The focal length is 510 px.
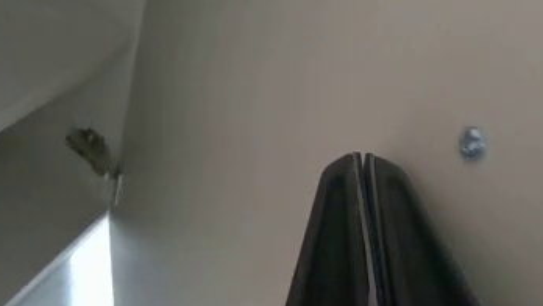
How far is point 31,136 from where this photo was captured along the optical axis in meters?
0.598

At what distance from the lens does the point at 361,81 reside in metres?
0.179

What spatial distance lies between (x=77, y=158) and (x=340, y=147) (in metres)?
0.462

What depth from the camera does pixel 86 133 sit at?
54.4cm

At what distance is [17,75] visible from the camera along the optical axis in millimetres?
409

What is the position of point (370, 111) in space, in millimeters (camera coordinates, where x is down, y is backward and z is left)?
(-14, -174, -35)

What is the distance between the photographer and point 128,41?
1.571 ft

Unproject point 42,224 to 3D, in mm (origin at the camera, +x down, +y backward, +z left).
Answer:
(80, -583, 251)

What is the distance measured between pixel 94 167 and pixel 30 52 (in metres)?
0.166

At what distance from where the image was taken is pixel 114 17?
0.483 meters

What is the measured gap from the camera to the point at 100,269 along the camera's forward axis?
74.4cm

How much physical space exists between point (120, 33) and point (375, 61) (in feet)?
1.165

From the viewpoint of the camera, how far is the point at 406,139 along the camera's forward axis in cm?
15.6

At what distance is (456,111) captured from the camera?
138mm

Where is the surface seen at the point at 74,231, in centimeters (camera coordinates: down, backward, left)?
(8.9, -58.4, 21.8)
